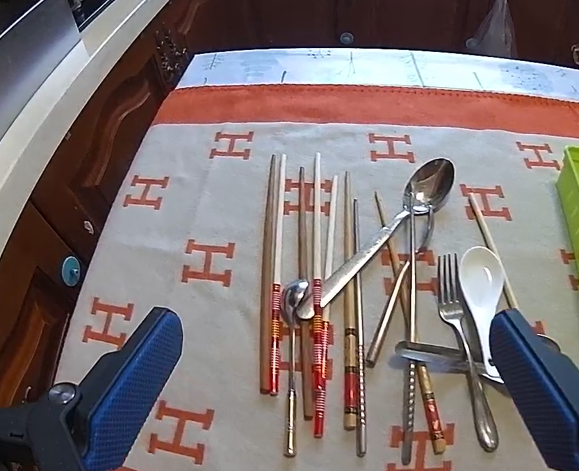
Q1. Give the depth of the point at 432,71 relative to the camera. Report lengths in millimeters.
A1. The camera is 484 millimeters from the point at 432,71.

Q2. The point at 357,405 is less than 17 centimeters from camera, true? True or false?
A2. false

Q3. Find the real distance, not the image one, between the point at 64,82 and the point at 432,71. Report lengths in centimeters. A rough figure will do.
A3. My estimate is 48 centimeters.

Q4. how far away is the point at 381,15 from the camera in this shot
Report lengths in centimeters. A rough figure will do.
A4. The depth is 92 centimeters.

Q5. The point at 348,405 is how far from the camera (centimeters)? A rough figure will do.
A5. 26 centimeters or so.

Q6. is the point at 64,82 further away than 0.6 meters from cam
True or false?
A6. false

